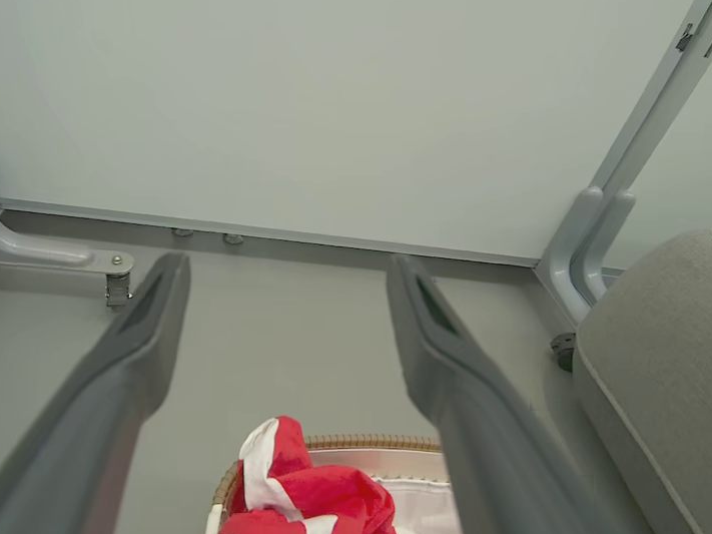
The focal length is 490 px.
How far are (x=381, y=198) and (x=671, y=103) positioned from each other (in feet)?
1.485

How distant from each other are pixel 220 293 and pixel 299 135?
10.87 inches

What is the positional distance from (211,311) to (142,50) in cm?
38.1

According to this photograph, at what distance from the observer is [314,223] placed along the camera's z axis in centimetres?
80.7

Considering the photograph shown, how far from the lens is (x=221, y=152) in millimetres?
694

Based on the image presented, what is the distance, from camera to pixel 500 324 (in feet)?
2.940

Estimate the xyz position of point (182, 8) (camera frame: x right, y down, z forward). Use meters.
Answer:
(-0.211, -0.321, 0.562)

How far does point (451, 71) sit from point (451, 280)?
0.397 metres

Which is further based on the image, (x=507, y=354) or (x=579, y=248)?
(x=579, y=248)

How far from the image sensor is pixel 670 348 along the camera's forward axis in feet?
1.926

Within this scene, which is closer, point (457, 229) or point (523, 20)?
point (523, 20)

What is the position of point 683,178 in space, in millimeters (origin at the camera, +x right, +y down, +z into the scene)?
(538, -148, 887)

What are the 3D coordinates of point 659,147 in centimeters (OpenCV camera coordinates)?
(47.6, -19.0, 83.9)

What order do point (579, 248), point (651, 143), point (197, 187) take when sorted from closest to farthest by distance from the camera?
point (197, 187)
point (651, 143)
point (579, 248)

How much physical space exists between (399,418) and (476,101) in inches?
17.98

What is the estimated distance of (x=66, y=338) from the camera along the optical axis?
2.016 ft

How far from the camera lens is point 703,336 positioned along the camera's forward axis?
558mm

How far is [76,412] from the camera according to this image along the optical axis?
64mm

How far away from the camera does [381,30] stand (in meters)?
0.634

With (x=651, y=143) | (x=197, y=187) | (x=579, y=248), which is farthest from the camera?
(x=579, y=248)

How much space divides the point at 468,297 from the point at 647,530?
413 millimetres

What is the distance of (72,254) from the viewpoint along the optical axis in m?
0.620
